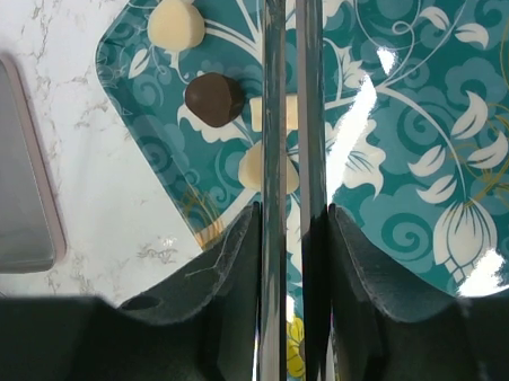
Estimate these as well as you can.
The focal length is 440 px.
* **end effector approach distance the teal flowered tray @ 494,14:** 3.8 inches
* **fingertip-to-teal flowered tray @ 494,14 lateral offset:** right 3.6 inches
